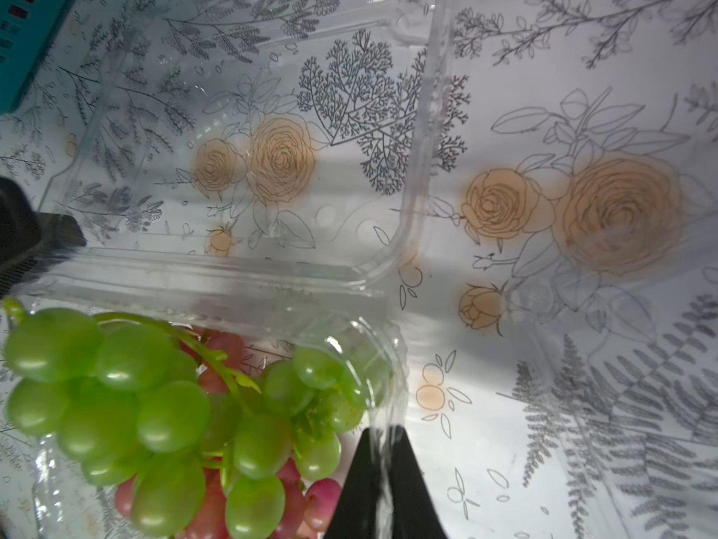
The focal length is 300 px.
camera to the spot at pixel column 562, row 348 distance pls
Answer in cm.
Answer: 11.4 cm
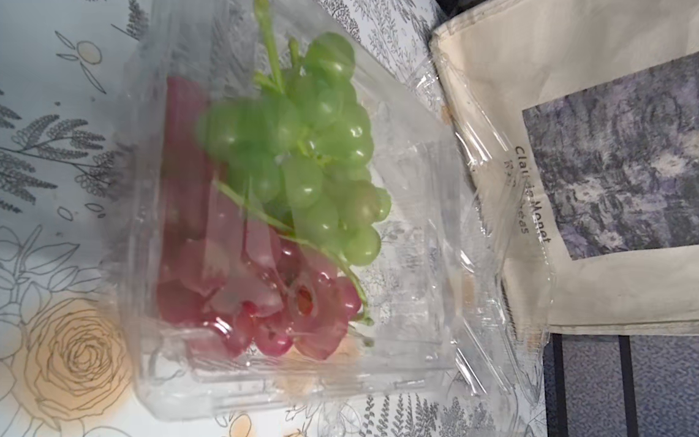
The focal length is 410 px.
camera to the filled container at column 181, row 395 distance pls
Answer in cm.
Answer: 15.4 cm
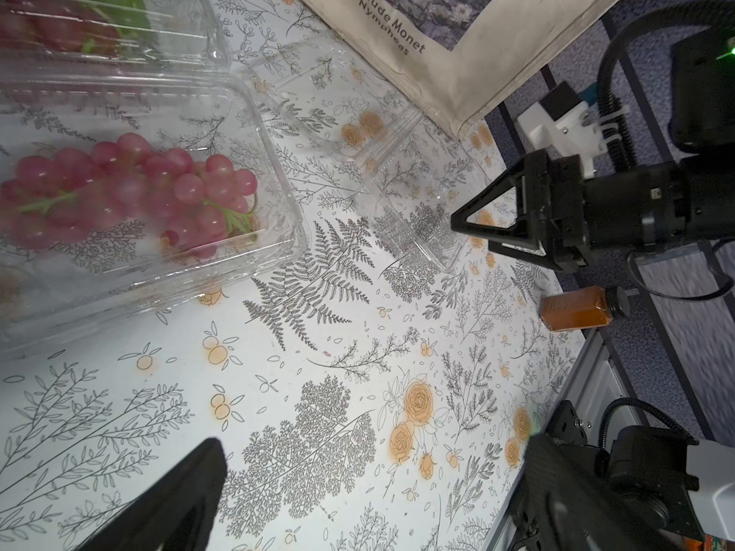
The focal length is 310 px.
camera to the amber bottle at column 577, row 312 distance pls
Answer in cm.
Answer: 45.0 cm
